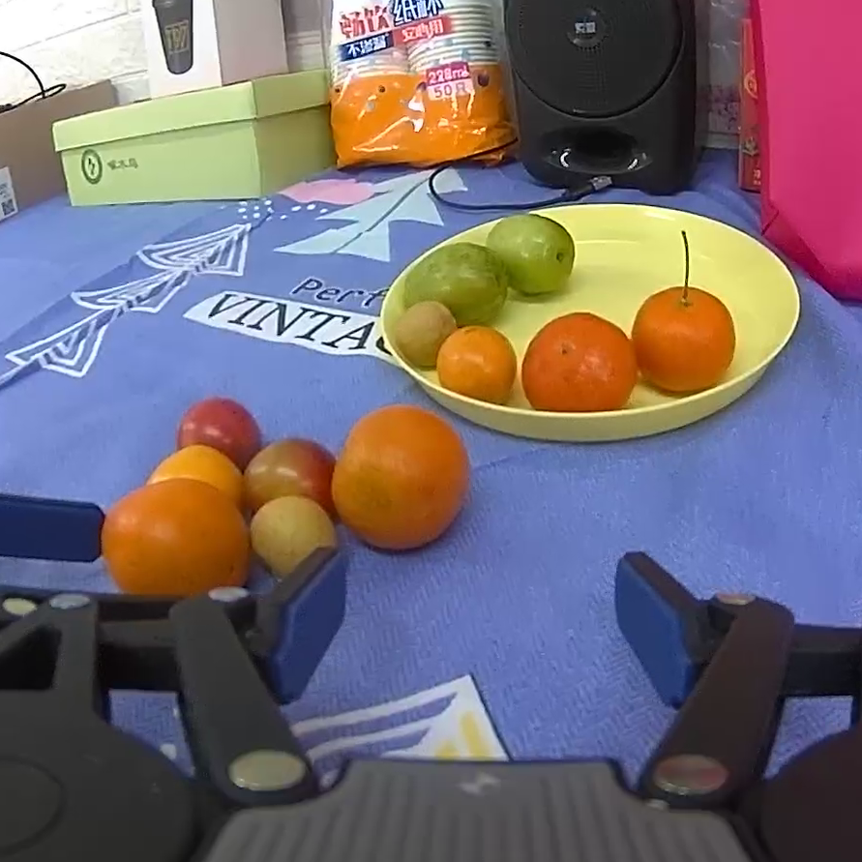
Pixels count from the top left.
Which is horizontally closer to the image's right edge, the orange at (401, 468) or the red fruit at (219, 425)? the orange
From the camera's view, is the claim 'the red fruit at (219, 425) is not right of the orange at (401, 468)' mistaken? no
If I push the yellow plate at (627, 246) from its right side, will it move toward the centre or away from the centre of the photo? toward the centre
